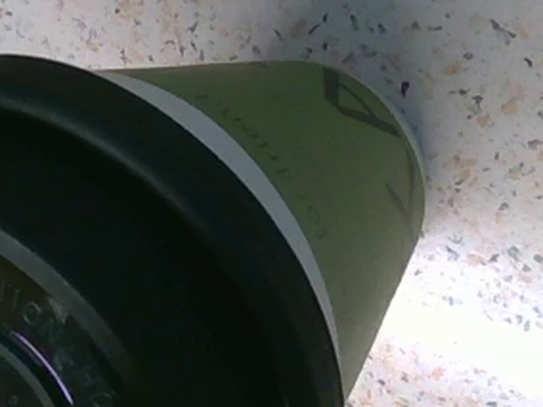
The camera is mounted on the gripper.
> Is the surface at [132, 18] nearer the camera than the cup at [287, 172] is? Return a boolean.
False
> how far away is the cup at [287, 172] from the surface at [117, 125]
2.9 cm
> Using depth, how far is the surface at [173, 257] from the surface at [220, 352]?
1.2 cm
> Give me the range from the camera to the surface at [173, 257].
8.6 cm
> Tell me the distance from the viewpoint to the surface at [220, 352].
8.7 cm
